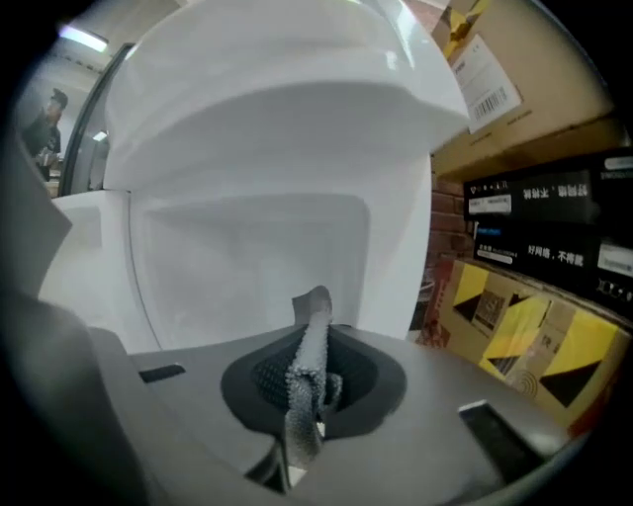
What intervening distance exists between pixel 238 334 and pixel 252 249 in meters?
0.190

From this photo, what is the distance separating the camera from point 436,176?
250 mm

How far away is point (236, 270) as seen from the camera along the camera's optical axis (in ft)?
0.854

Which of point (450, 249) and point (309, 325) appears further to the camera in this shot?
point (450, 249)

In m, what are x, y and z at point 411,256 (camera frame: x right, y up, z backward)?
(0.054, -0.003, -0.078)

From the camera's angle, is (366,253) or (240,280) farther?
(240,280)

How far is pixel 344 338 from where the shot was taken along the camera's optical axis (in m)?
0.078

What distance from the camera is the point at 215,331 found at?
0.223 m

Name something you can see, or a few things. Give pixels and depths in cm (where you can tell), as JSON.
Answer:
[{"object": "grey mesh cloth", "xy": [302, 390]}, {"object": "boxes", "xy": [534, 327]}, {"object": "cabinet", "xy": [252, 262], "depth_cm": 25.8}]

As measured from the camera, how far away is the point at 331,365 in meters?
0.083

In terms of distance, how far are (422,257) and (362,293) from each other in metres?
0.041

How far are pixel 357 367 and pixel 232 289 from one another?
0.274m

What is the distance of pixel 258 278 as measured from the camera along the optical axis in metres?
0.262

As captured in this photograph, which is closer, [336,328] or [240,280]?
[336,328]

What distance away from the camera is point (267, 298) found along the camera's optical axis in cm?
26.8

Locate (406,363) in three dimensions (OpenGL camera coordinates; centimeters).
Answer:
(3.8, -4.9, -5.0)

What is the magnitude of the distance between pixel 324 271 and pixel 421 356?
0.206 meters

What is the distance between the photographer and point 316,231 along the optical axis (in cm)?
24.7
